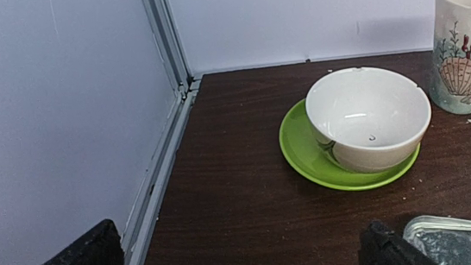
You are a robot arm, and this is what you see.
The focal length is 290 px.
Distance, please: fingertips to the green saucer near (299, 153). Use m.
0.201 m
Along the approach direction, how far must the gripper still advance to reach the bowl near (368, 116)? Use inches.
7.6 in
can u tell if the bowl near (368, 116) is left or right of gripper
right
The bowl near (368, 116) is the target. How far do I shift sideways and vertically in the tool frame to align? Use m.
0.139 m right / 0.059 m down
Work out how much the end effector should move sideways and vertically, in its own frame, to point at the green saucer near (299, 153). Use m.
0.060 m right / 0.088 m down
